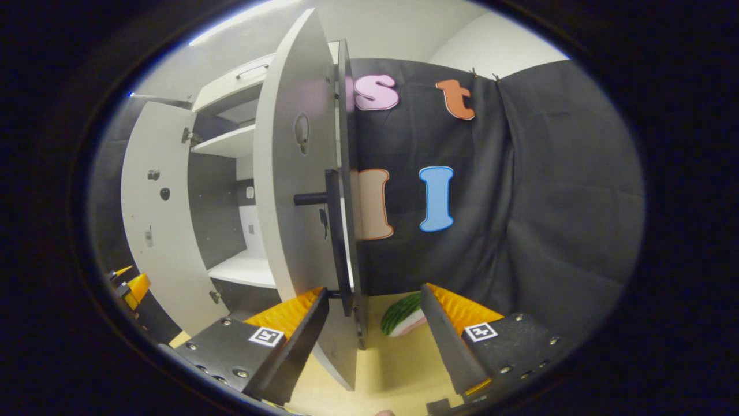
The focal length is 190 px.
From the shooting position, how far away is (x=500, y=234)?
0.703 m

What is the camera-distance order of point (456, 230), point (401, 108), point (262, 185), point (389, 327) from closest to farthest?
point (262, 185), point (389, 327), point (401, 108), point (456, 230)

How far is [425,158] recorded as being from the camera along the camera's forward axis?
669 mm

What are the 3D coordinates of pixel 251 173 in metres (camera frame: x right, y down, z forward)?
(-0.454, -0.169, 0.584)

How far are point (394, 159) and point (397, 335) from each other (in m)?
0.762

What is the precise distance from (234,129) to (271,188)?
737 mm

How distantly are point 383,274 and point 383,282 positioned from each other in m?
0.052

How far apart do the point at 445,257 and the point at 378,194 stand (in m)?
0.438

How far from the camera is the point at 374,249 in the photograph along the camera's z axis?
76.5 centimetres

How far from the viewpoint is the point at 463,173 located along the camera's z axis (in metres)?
0.671

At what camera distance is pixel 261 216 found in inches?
3.91

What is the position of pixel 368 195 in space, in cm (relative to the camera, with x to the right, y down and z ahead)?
(-1.0, -7.5, 71.3)

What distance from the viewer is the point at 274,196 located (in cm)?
9.9

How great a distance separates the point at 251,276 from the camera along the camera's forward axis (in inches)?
15.77

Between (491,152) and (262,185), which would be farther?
(491,152)

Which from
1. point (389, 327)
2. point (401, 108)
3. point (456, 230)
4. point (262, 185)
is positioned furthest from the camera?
point (456, 230)

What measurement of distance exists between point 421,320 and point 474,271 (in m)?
0.408

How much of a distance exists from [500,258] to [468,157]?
0.580m

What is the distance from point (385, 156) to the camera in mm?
674

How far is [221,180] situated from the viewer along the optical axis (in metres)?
0.496

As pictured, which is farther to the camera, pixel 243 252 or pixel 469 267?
pixel 469 267

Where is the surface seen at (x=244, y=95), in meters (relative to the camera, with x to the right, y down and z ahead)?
(-0.363, -0.384, 0.326)

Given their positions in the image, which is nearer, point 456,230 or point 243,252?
point 243,252
